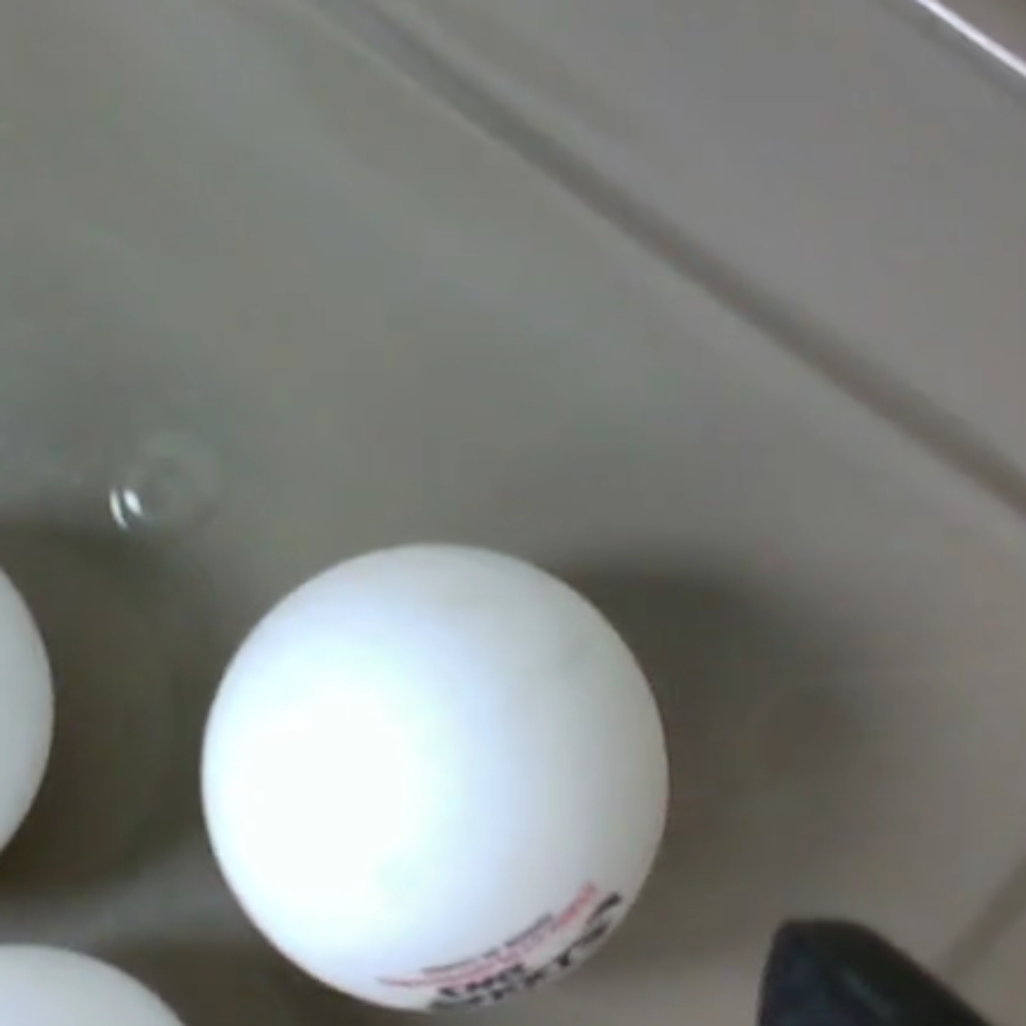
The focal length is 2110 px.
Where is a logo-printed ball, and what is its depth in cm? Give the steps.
Location: (430, 775)
Endpoints: (401, 545), (467, 1005)
Apparent size = √((467 − 401)² + (1005 − 545)²) = 465 px
Actual size ≈ 3.8 cm
Distance = focal length × actual size ÷ apparent size = 2110 × 3.8 ÷ 465 = 17.2 cm
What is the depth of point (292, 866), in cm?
17.3
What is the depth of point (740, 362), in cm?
20.3
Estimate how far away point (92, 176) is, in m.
0.221
